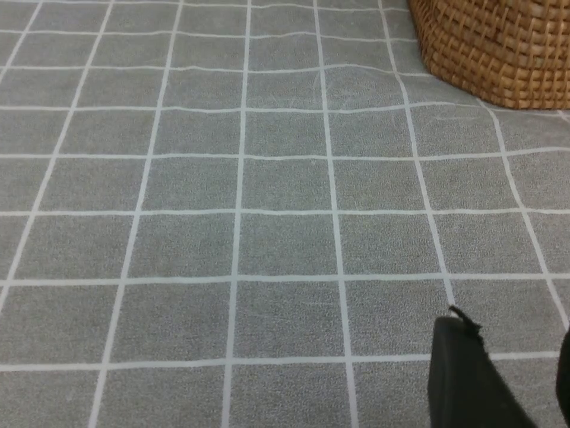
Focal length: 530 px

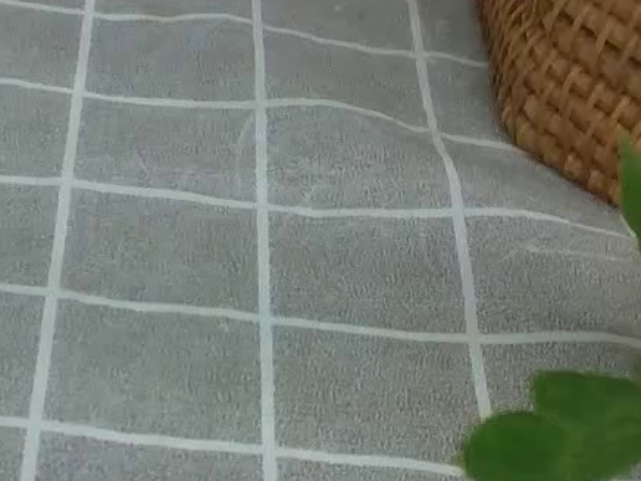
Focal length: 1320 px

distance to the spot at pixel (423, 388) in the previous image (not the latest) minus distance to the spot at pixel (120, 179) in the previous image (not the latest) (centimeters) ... -7
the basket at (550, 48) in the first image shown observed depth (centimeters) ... 29
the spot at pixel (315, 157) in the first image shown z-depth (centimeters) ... 29
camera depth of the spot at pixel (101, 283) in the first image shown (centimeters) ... 23
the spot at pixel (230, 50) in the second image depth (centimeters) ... 37
